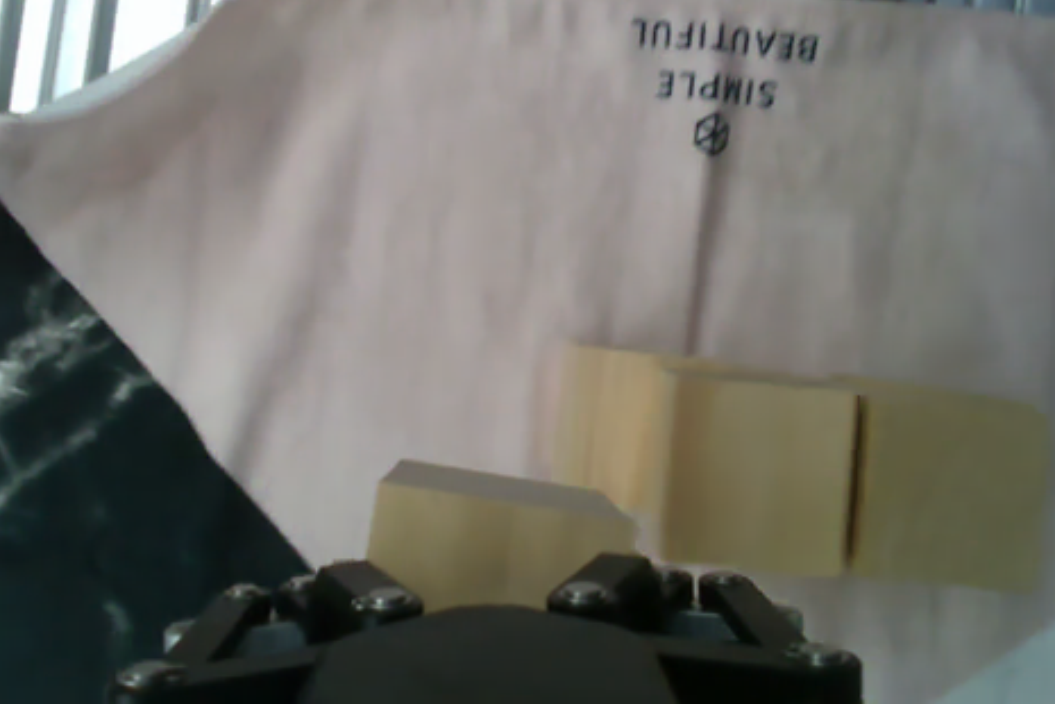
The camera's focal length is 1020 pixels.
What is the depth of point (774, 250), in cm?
45.4
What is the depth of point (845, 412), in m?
0.335
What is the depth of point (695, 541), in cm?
33.6
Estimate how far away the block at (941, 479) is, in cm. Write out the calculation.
Actual span ≈ 6.2 cm
Edge pixels: (931, 583), (950, 393)
Span in the image = √((950 − 931)² + (583 − 393)²) = 191 px
Distance = focal length × actual span / span in the image = 1020 × 6.2 / 191 = 33.1 cm
